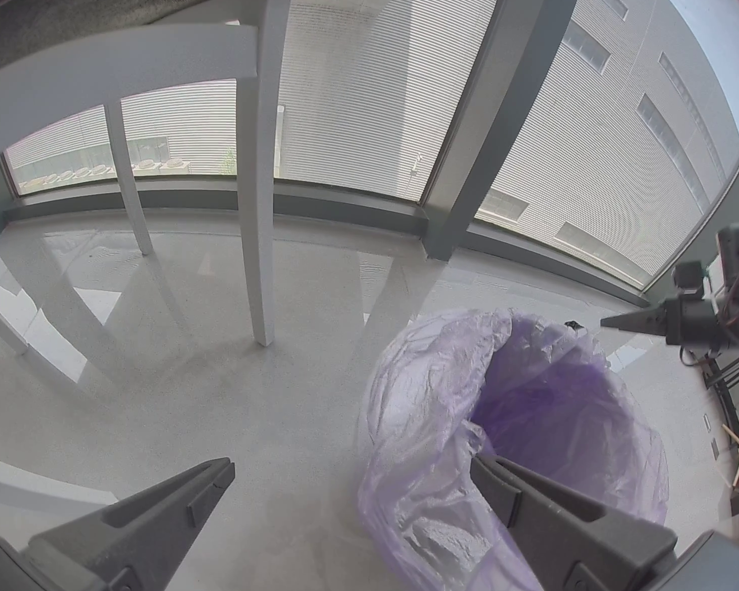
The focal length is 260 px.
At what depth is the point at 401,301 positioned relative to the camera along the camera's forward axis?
54.4cm

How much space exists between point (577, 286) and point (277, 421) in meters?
1.14

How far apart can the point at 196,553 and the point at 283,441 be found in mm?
182

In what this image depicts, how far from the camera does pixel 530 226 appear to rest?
0.81 meters

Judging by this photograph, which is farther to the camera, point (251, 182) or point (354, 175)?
point (354, 175)

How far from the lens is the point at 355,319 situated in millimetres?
473

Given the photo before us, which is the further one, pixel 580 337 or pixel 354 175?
pixel 354 175

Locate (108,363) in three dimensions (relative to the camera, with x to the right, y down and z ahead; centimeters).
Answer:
(-40.3, 9.2, 27.9)

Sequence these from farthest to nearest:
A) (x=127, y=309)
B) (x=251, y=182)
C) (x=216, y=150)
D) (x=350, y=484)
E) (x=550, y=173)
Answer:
(x=550, y=173) > (x=216, y=150) > (x=127, y=309) > (x=350, y=484) > (x=251, y=182)

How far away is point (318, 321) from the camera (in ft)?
1.46

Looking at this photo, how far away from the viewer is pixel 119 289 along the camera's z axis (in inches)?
14.58

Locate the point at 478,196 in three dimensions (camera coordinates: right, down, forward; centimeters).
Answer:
(24.4, -22.5, 55.7)

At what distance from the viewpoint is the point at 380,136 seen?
591mm

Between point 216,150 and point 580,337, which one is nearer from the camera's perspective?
point 580,337

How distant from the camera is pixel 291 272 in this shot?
0.52m

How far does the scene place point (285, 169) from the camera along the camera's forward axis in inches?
24.42

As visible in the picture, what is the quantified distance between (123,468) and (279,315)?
1.100 ft

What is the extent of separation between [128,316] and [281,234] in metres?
0.37

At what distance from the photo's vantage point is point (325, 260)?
0.56 metres

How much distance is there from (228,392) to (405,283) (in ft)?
1.37

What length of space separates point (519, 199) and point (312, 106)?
2.063 ft

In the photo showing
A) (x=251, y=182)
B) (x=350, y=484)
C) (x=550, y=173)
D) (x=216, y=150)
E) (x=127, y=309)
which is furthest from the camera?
(x=550, y=173)

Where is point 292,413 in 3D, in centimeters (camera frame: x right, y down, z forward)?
(-10.4, 15.9, 32.1)
